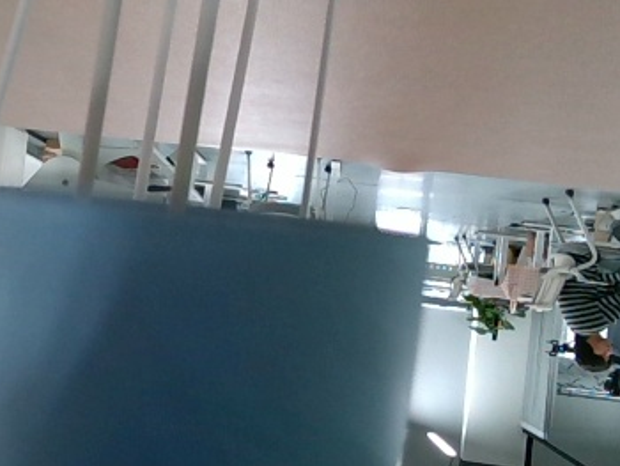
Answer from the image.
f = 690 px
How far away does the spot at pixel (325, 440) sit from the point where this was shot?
92 mm

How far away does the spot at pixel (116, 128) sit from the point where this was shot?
570 mm

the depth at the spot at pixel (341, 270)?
89 mm

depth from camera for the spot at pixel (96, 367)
84 mm

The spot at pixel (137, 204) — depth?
82 mm

